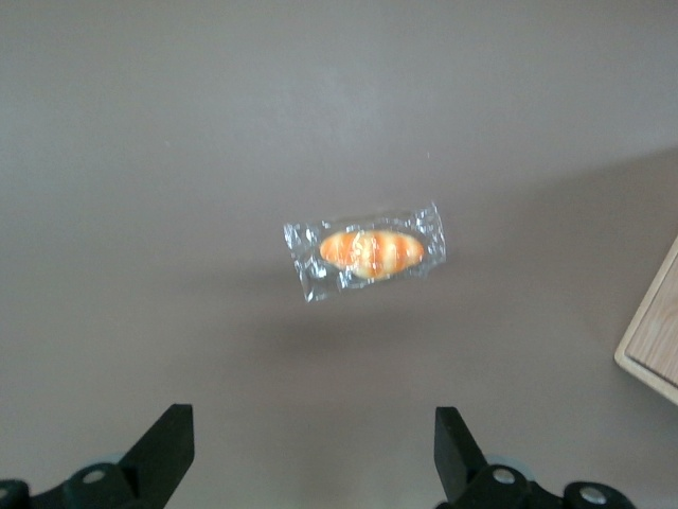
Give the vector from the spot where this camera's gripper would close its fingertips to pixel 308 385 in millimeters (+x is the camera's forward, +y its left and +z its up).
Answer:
(389, 32, -116)

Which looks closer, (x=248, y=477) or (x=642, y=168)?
(x=642, y=168)

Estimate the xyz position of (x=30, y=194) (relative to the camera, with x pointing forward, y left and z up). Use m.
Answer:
(0.493, 0.376, 0.079)

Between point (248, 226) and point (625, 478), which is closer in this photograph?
point (248, 226)

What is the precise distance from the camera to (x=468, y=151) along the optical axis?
50.8cm

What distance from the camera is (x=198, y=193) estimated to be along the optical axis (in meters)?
0.50

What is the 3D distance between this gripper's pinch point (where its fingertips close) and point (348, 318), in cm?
37.3

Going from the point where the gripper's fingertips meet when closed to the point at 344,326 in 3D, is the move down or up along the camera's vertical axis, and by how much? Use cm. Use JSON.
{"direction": "down", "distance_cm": 3.4}

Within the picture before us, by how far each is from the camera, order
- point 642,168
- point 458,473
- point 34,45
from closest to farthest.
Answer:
point 458,473 → point 34,45 → point 642,168

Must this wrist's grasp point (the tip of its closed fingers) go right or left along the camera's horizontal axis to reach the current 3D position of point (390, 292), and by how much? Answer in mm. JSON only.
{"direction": "right", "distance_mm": 75}

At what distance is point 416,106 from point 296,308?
0.29 m

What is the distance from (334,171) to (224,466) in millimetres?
431

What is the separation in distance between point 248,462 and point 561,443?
0.45m

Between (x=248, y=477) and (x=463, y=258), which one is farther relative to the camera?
(x=248, y=477)

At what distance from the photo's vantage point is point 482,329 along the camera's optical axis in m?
0.55

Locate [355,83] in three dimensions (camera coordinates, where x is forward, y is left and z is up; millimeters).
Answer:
(487, -16, 210)

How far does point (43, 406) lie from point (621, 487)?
32.46 inches

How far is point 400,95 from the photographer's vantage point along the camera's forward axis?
492mm

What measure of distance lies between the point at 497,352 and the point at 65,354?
0.57 metres

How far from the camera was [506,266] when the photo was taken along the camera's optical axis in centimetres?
53.9

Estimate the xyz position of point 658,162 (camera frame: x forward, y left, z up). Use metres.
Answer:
(0.520, -0.403, 0.124)

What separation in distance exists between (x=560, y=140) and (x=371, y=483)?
52.8 cm

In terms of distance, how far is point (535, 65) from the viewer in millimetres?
490

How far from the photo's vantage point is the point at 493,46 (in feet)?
1.59

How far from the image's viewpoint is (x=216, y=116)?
48.6 centimetres

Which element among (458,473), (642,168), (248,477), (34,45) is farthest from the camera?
(248,477)

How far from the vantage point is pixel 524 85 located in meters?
0.49
